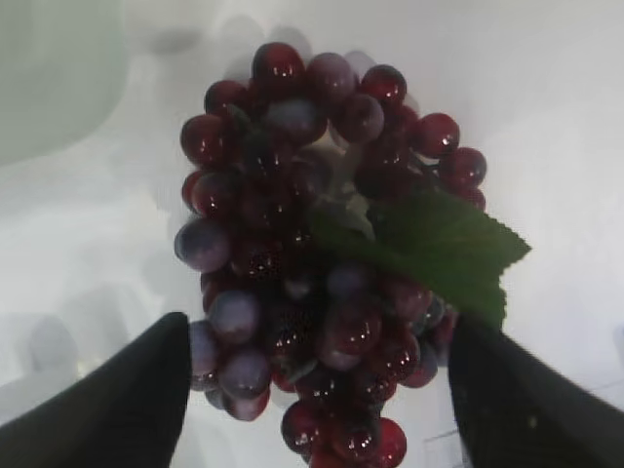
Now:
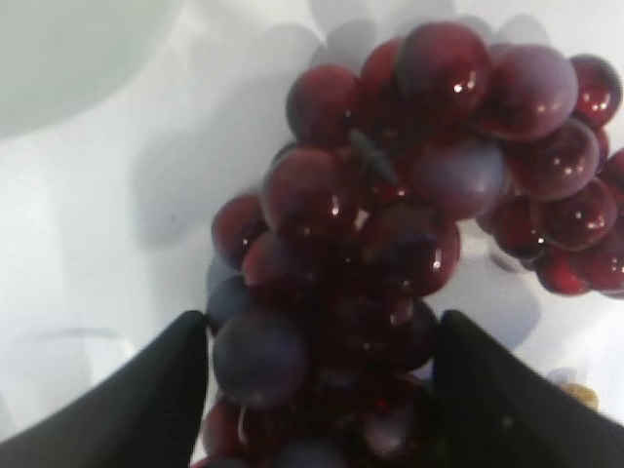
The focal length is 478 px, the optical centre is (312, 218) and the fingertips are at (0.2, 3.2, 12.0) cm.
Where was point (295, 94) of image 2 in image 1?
[209, 92]
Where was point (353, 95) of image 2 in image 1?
[240, 94]
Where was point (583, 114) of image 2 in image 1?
[379, 97]
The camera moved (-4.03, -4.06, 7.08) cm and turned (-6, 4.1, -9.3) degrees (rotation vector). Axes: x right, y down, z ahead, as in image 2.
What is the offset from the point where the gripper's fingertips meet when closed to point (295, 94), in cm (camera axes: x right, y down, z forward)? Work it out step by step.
In image 1: (209, 92)
Lens distortion: small
With the camera's turn undone = (209, 92) rotated by (6, -4.1, 9.3) degrees = (196, 15)
Disparity in x = 196 - 295 = -99 px
Pixels from centre = 196 - 312 = -116 px
Depth = (focal length × move right - pixels from centre × move ahead) / disparity = (478 × (-4.03) - (-116) × 7.08) / (-99) = (-1926.34 - (-821.28)) / (-99) = -1105.06 / (-99) = 11.2 cm
Right of the camera = (x - centre x) × depth / focal length = (295 - 312) × 11.2 / 478 = -0.4 cm
Down from the camera = (y - centre y) × depth / focal length = (94 - 218) × 11.2 / 478 = -2.9 cm
Offset = (right, down, depth) - fingertips = (-0.4, -2.9, 11.2) - (0.2, 3.2, 12.0) = (-0.6, -6.1, -0.8) cm
Between the fingers? no
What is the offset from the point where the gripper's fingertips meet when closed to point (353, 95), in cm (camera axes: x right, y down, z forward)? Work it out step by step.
In image 1: (240, 94)
Lens distortion: small
With the camera's turn undone = (240, 94) rotated by (6, -4.1, 9.3) degrees = (228, 24)
Disparity in x = 228 - 353 = -125 px
Pixels from centre = 228 - 312 = -84 px
Depth = (focal length × move right - pixels from centre × move ahead) / disparity = (478 × (-4.03) - (-84) × 7.08) / (-125) = (-1926.34 - (-594.72)) / (-125) = -1331.62 / (-125) = 10.7 cm
Right of the camera = (x - centre x) × depth / focal length = (353 - 312) × 10.7 / 478 = 0.9 cm
Down from the camera = (y - centre y) × depth / focal length = (95 - 218) × 10.7 / 478 = -2.8 cm
Offset = (right, down, depth) - fingertips = (0.9, -2.8, 10.7) - (0.2, 3.2, 12.0) = (0.7, -6.0, -1.3) cm
Between the fingers? no
